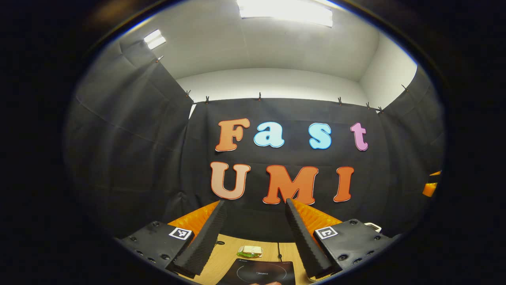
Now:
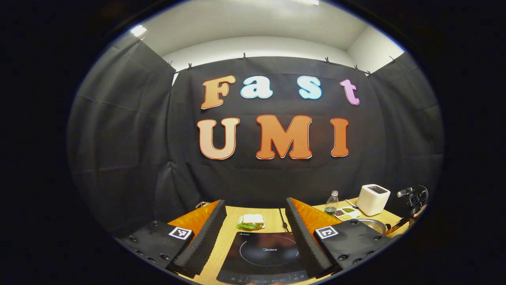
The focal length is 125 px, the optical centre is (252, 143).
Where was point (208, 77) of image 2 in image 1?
[224, 116]
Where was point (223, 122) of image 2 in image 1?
[235, 167]
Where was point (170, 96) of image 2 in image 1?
[186, 130]
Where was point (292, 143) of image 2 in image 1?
[297, 192]
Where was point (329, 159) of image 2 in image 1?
[331, 204]
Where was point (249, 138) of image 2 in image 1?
[258, 185]
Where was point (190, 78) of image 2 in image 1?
[207, 113]
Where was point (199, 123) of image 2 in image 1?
[212, 164]
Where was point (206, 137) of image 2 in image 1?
[218, 178]
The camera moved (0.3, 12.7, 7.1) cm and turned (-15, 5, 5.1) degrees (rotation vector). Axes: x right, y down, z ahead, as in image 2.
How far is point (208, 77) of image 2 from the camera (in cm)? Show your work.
Match in image 1: (224, 116)
Lens distortion: too large to triangulate
Depth by eye ≈ 84.9 cm
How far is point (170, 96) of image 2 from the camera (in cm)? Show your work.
Match in image 1: (186, 130)
Lens distortion: too large to triangulate
Depth by eye ≈ 84.5 cm
